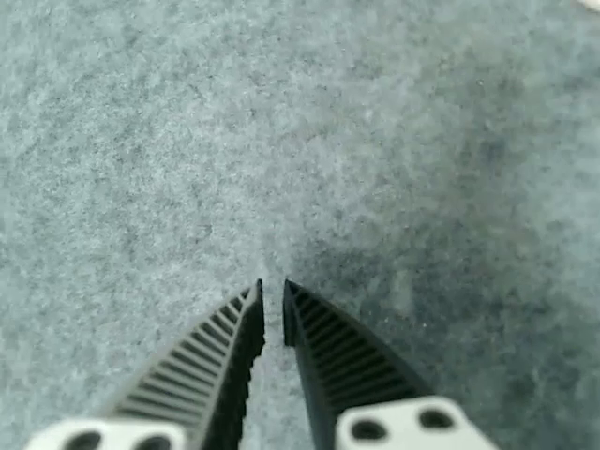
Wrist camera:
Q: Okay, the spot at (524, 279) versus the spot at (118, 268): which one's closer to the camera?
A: The spot at (524, 279)
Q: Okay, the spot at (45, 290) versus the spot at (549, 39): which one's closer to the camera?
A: The spot at (549, 39)
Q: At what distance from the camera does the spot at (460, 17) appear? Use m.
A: 0.144 metres
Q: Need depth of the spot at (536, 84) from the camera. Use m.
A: 0.138 metres
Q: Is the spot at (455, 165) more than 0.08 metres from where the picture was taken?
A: Yes
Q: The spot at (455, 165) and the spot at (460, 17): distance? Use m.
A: 0.050 metres
